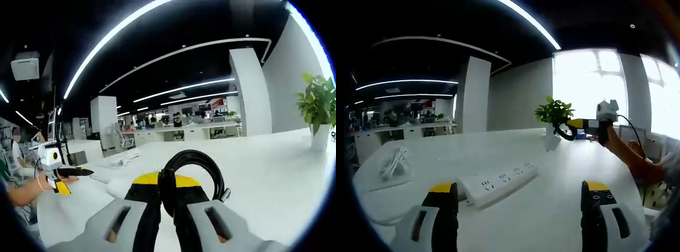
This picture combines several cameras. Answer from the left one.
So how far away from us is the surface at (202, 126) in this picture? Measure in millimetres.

2555

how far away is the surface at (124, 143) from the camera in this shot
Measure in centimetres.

313.6

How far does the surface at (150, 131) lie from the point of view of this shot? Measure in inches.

123.4

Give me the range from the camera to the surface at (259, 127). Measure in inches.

78.0

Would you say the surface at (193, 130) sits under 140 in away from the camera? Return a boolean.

true

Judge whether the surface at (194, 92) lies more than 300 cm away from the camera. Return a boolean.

true

